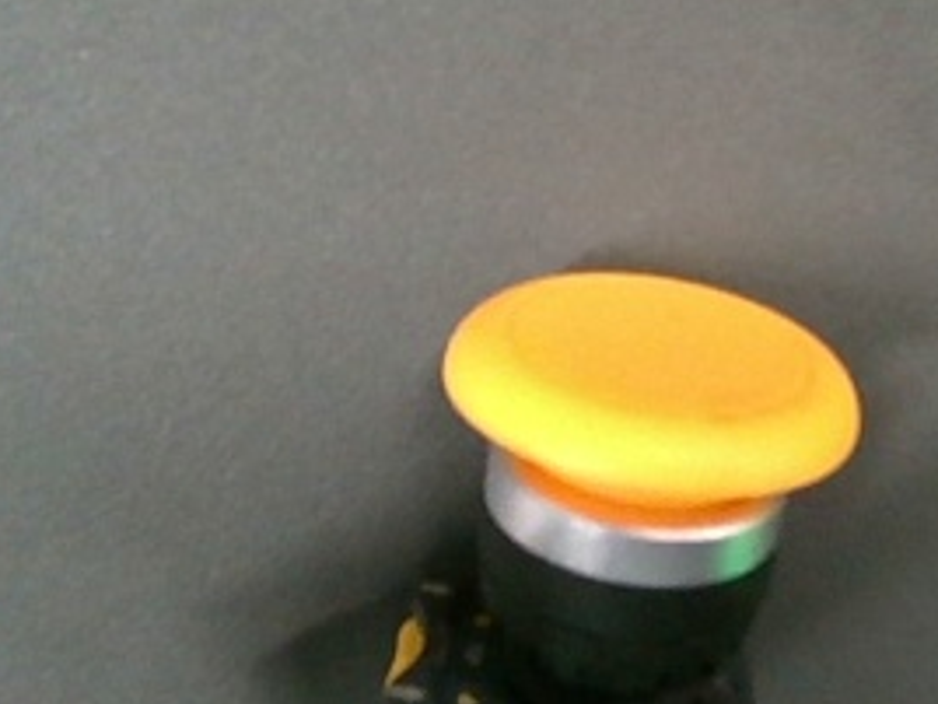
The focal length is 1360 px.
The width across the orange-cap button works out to 4 centimeters.
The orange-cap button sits 12 centimeters from the camera.
